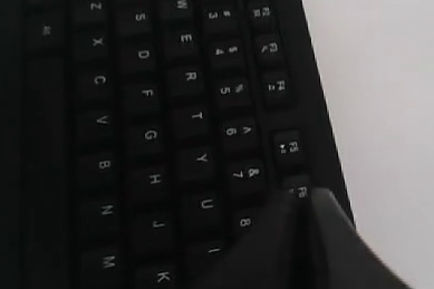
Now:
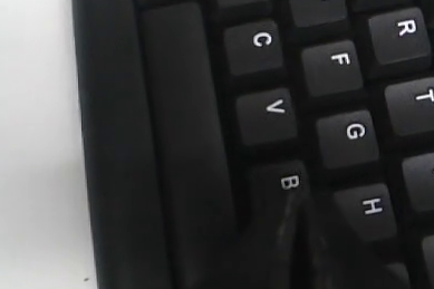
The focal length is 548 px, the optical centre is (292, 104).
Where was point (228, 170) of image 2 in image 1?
[67, 157]
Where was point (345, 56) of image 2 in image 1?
[150, 91]
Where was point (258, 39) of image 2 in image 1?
[97, 79]
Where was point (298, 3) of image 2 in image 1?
[126, 60]
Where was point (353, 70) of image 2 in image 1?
[154, 99]
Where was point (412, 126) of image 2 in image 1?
[186, 132]
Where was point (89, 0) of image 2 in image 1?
out of view
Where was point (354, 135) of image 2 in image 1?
[149, 137]
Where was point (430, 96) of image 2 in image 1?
[199, 115]
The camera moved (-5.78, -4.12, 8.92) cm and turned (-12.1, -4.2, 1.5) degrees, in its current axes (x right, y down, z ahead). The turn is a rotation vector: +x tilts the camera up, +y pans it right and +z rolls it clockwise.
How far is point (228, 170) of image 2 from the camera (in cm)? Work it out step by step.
In image 1: (67, 157)
Lens distortion: small
Without the rotation = (67, 157) rotated by (12.1, 4.2, -1.5) degrees = (112, 46)
Parallax in y = 46 - 170 = -124 px
Pixels from centre = 46 - 104 = -58 px
Depth = (focal length * move down - pixels from centre * move ahead) / parallax = (548 * (-4.12) - (-58) * 8.92) / (-124) = (-2257.76 - (-517.36)) / (-124) = -1740.4 / (-124) = 14.0 cm
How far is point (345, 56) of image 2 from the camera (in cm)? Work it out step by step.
In image 1: (150, 91)
Lens distortion: small
Without the rotation = (150, 91) rotated by (12.1, 4.2, -1.5) degrees = (187, -23)
Parallax in x = 187 - 345 = -158 px
Pixels from centre = 187 - 292 = -105 px
Depth = (focal length * move right - pixels from centre * move ahead) / parallax = (548 * (-5.78) - (-105) * 8.92) / (-158) = (-3167.44 - (-936.6)) / (-158) = -2230.84 / (-158) = 14.1 cm
